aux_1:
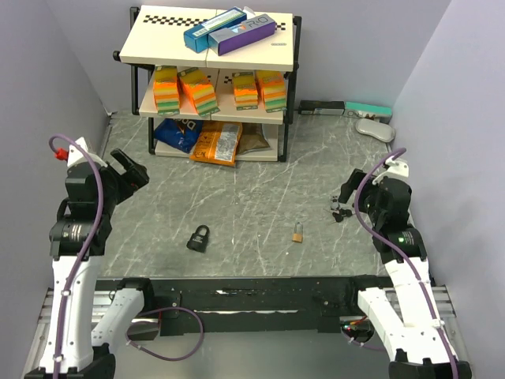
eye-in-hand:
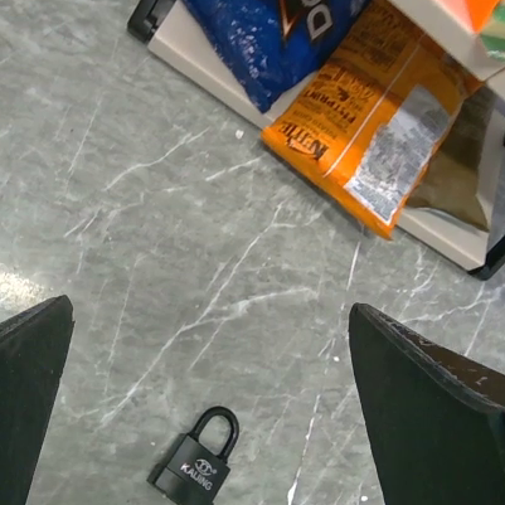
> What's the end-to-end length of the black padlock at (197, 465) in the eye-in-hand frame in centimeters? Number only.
9.1
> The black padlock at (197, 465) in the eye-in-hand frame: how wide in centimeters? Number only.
5.3
